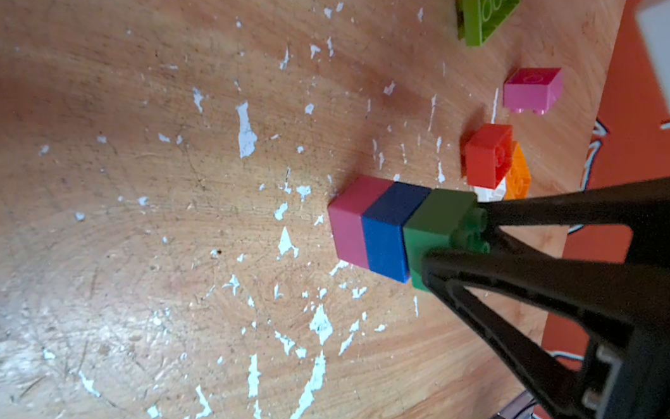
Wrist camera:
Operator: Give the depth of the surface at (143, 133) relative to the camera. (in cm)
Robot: 12.6 cm
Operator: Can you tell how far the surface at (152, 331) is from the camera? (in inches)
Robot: 5.6 in
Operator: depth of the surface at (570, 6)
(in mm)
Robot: 463 mm
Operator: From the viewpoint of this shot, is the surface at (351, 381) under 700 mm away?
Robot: yes
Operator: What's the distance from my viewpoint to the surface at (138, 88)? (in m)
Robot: 0.122 m
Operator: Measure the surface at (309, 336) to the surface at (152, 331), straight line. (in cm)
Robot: 9.4 cm
